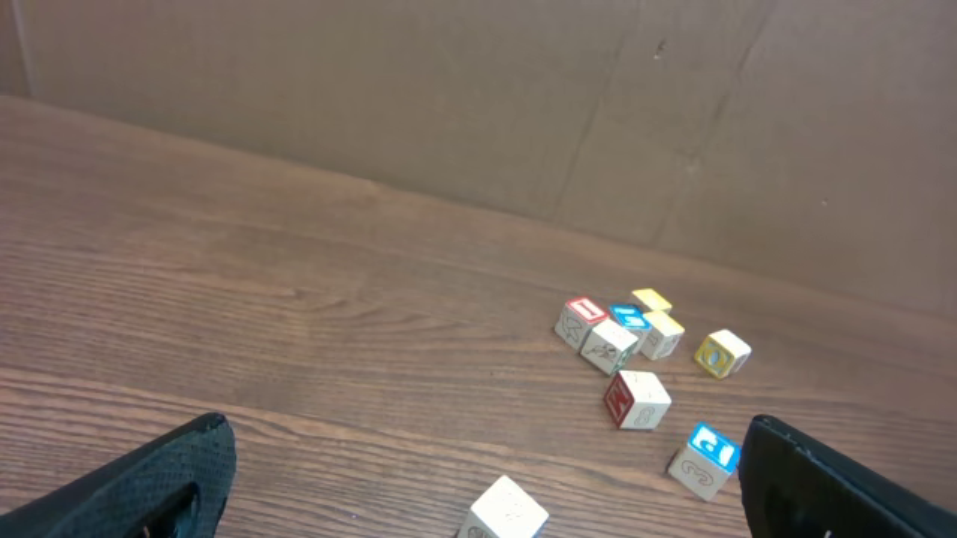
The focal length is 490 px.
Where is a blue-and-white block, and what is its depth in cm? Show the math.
Pixel: (703, 465)
Edges: (686, 487), (724, 436)
Size in the image = sqrt((724 - 686)**2 + (487 - 436)**2) = 64 px
Actual size ~ 4.1 cm
Distance from the camera = focal length * actual size / size in the image = 490 * 4.1 / 64 = 31.4 cm
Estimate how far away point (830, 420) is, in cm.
42.4
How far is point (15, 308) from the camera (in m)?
0.293
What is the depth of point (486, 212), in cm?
60.8
